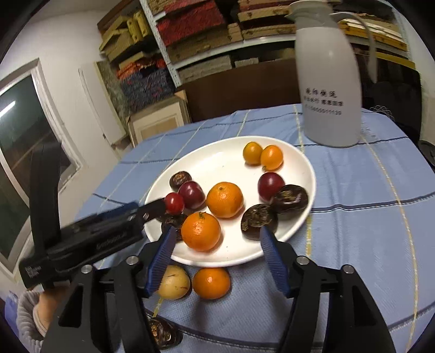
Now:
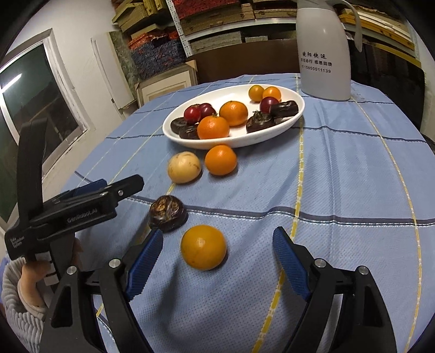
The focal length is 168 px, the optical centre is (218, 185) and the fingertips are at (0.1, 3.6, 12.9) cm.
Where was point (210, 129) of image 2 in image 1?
[196, 236]
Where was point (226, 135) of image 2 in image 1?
[217, 238]
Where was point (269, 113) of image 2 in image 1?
[271, 206]
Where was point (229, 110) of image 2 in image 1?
[219, 202]
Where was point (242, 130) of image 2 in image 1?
[236, 224]
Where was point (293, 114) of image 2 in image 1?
[301, 210]
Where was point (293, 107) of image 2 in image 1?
[302, 202]
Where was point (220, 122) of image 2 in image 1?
[208, 228]
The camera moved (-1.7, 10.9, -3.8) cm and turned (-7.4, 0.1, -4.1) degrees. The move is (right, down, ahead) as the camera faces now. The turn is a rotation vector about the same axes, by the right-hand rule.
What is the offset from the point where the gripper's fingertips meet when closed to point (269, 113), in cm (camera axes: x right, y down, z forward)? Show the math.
In image 1: (271, 206)
Lens distortion: too large to triangulate
Estimated depth: about 21.6 cm
Right of the camera: about 7.3 cm
Down from the camera: about -10.2 cm
From the fingertips = (right, down, depth) - fingertips = (7.3, -10.2, 21.6) - (0.1, 3.6, 12.9) = (7.2, -13.8, 8.7) cm
Between the fingers? no
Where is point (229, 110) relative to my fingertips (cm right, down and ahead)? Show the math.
In image 1: (219, 202)
Lens distortion: too large to triangulate
Estimated depth: about 24.3 cm
Right of the camera: about 1.7 cm
Down from the camera: about -11.6 cm
From the fingertips = (right, down, depth) - fingertips = (1.7, -11.6, 24.3) - (0.1, 3.6, 12.9) = (1.6, -15.2, 11.4) cm
Between the fingers? no
